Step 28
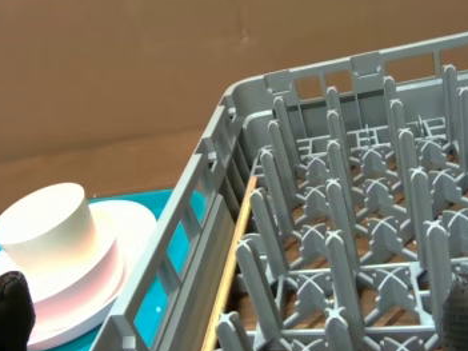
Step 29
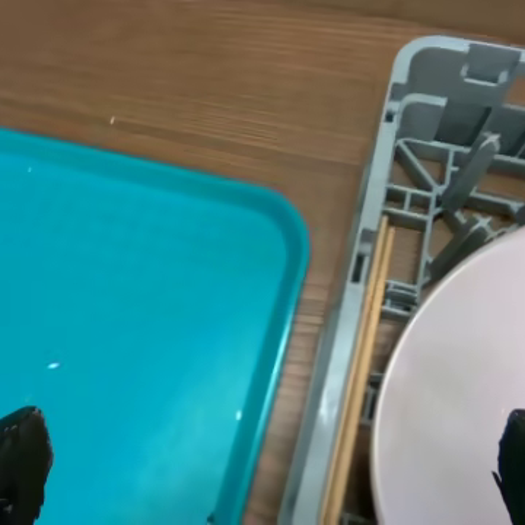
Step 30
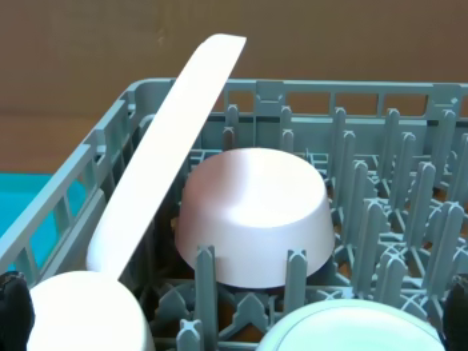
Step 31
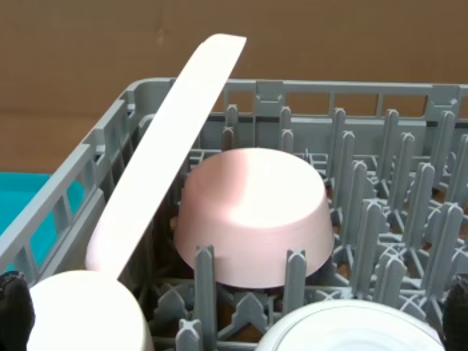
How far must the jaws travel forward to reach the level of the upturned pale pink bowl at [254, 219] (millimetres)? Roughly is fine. 149
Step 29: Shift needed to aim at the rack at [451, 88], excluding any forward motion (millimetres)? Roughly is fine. right by 112, then up by 46
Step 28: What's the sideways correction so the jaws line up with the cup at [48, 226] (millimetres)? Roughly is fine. left by 146
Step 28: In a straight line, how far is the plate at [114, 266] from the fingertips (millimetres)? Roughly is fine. 298
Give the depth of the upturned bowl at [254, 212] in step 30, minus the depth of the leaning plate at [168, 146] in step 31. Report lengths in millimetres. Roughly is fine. 42
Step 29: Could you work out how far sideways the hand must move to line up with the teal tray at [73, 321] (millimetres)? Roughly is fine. left by 138
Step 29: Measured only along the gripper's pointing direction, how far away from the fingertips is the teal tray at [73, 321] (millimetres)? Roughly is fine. 204
